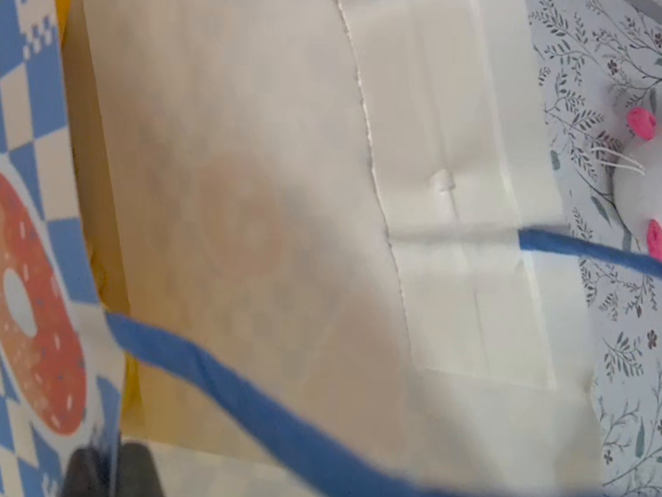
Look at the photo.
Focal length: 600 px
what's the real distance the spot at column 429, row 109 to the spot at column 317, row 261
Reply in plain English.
They're about 6.2 centimetres apart.
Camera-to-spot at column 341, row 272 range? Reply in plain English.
20.8 centimetres from the camera.
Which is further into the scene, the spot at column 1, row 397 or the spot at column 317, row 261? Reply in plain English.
The spot at column 317, row 261 is deeper.
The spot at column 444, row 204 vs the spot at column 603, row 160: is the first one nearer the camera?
Yes.
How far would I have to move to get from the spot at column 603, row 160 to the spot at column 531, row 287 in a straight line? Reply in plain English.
Approximately 59.0 centimetres.
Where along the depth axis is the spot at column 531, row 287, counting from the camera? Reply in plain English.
Looks like 18.4 centimetres.
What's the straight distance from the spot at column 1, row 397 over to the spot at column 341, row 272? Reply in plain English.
Around 11.7 centimetres, point to point.
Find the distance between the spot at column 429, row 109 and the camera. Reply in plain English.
It's roughly 17.7 centimetres from the lens.
